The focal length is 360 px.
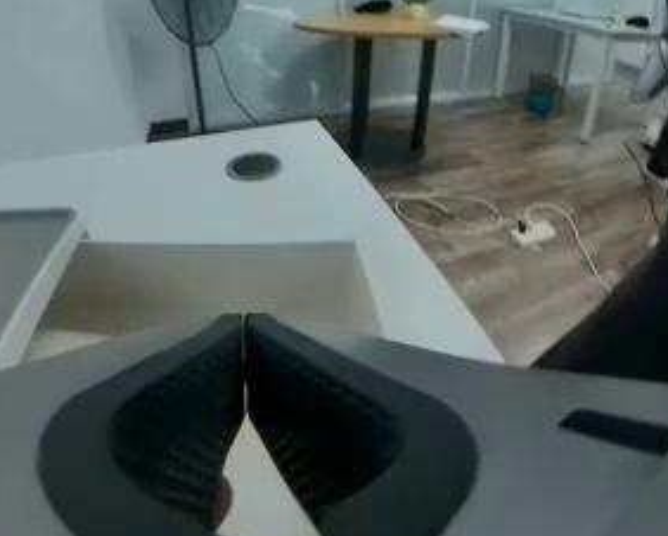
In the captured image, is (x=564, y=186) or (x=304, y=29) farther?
(x=564, y=186)

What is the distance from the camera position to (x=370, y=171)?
1924mm

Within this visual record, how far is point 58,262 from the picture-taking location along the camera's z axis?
0.172 m

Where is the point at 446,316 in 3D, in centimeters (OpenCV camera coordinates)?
(8.7, 4.0, 29.6)

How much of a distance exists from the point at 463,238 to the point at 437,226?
12.3 centimetres

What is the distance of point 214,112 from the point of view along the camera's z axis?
2188mm

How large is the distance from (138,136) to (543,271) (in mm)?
2174

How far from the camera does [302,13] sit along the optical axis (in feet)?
6.405

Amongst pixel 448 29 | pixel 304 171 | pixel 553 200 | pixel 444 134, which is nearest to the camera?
pixel 304 171

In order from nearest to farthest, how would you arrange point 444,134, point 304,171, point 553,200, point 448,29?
point 304,171, point 448,29, point 553,200, point 444,134

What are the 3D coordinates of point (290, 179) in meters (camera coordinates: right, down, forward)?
(-0.050, -0.103, 0.412)

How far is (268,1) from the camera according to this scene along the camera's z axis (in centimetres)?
181.4

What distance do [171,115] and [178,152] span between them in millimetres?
2002

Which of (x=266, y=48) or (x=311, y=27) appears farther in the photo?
(x=266, y=48)

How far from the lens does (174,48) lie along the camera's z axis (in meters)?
1.742

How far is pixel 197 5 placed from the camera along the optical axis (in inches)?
57.97

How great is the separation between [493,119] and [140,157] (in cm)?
268.8

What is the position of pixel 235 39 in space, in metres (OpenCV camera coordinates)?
(-0.595, -1.452, 1.905)

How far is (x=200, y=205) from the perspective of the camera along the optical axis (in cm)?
37.5

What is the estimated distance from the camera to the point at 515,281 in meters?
1.402

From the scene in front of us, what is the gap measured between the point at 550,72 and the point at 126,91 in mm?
3647

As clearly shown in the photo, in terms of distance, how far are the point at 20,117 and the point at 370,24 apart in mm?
1571

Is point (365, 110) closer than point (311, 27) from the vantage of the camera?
No
